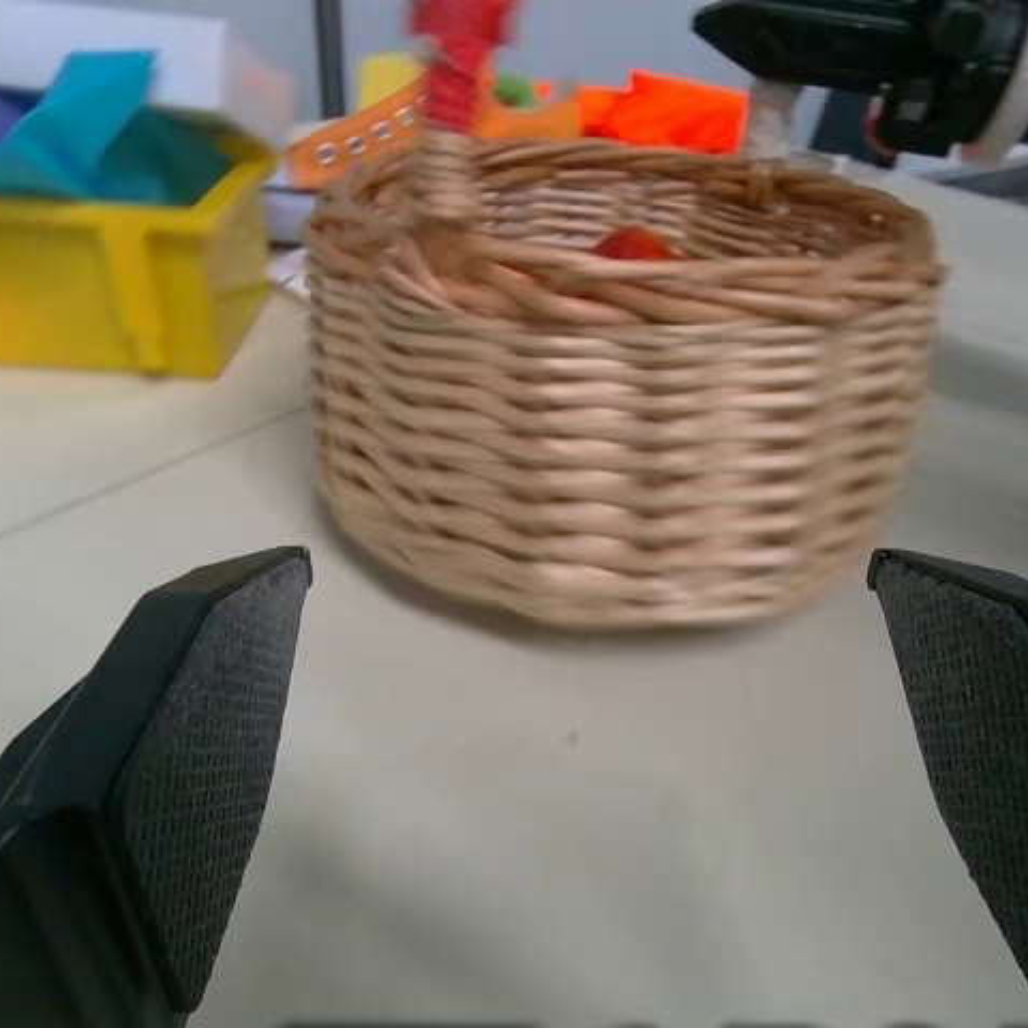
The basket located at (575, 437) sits 20.6 centimetres from the camera.
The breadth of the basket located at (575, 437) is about 17.2 centimetres.
